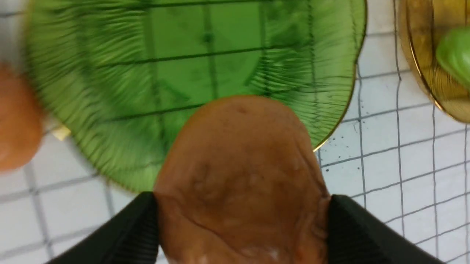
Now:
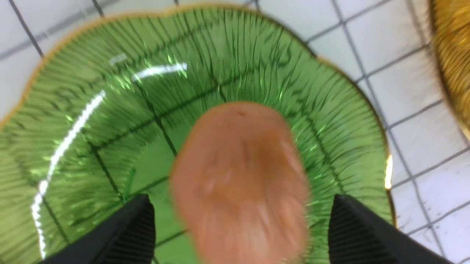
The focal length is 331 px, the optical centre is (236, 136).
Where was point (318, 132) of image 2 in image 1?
[314, 12]
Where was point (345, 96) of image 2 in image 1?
out of view
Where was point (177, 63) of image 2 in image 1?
out of view
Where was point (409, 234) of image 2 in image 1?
[345, 121]
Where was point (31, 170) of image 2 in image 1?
out of view
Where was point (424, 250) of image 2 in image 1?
on the gripper
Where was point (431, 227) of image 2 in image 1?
[359, 120]
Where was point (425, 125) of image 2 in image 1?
[378, 42]
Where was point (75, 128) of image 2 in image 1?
out of view
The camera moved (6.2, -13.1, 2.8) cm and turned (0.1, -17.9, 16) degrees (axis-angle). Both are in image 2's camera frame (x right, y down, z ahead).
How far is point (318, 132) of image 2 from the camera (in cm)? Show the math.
Match in image 1: (314, 12)
Lens distortion: small
Corrected for the turn = (314, 12) rotated by (-0.1, 17.9, -16) degrees = (390, -36)
Disparity in y = -36 - 132 = -168 px
Pixels from centre = -36 - 136 = -172 px
Depth = (focal length * move down - pixels from centre * move ahead) / disparity = (331 * (-13.1) - (-172) * 2.8) / (-168) = (-4336.1 - (-481.6)) / (-168) = -3854.5 / (-168) = 22.9 cm
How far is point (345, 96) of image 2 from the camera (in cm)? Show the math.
Match in image 1: out of view, so can't triangulate
Depth: about 21.0 cm
